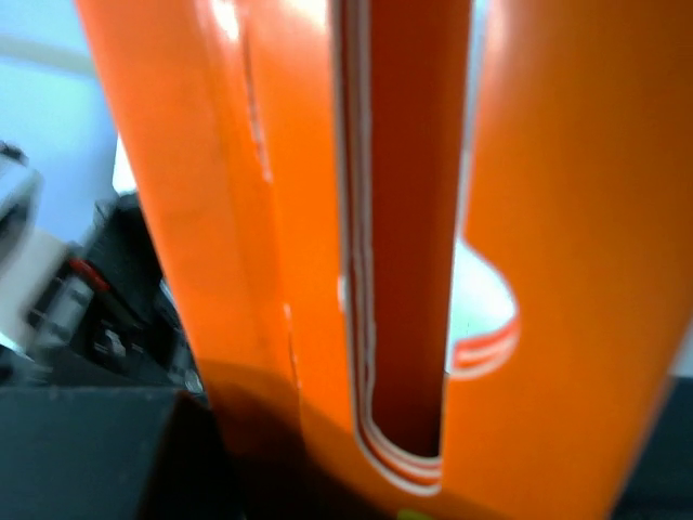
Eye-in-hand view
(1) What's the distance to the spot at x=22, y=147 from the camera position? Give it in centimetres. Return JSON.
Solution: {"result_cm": 55}
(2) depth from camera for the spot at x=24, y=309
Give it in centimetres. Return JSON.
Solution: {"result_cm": 17}
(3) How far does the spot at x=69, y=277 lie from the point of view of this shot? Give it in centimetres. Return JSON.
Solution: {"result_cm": 20}
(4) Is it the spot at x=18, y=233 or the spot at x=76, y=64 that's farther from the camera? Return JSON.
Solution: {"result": "spot at x=76, y=64"}
